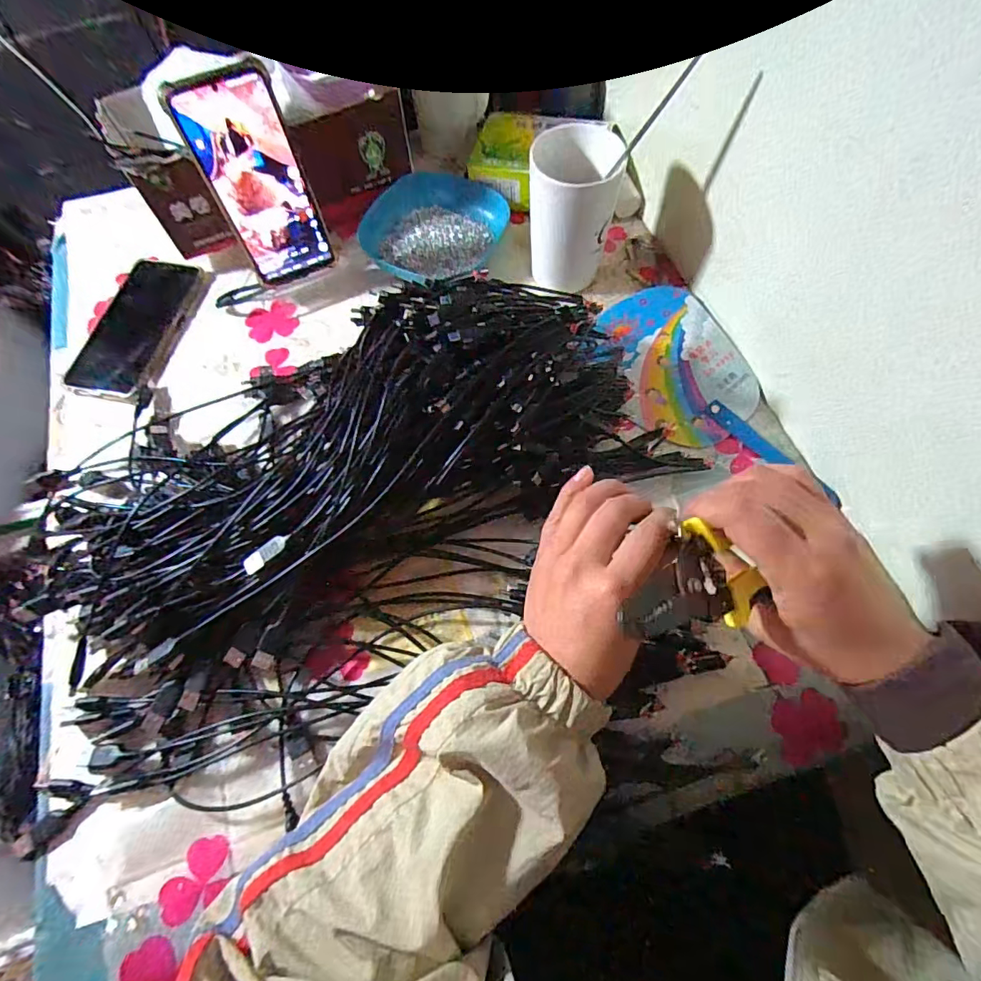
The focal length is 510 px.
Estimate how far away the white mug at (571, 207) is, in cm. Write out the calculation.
Edges: (577, 121), (577, 293)
Physical size ≈ 15.6 cm
Size in the image = 293 − 121 = 172 px
Distance = focal length × physical size ÷ size in the image = 510 × 15.6 ÷ 172 = 46.3 cm
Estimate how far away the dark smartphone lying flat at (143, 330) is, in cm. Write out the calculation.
Edges: (179, 264), (98, 396)
Physical size ≈ 15.3 cm
Size in the image = √((179 − 98)² + (396 − 264)²) = 155 px
Distance = focal length × physical size ÷ size in the image = 510 × 15.3 ÷ 155 = 50.3 cm
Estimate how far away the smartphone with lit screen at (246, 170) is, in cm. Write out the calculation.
Edges: (207, 71), (288, 282)
Physical size ≈ 19.2 cm
Size in the image = √((288 − 207)² + (282 − 71)²) = 226 px
Distance = focal length × physical size ÷ size in the image = 510 × 19.2 ÷ 226 = 43.3 cm
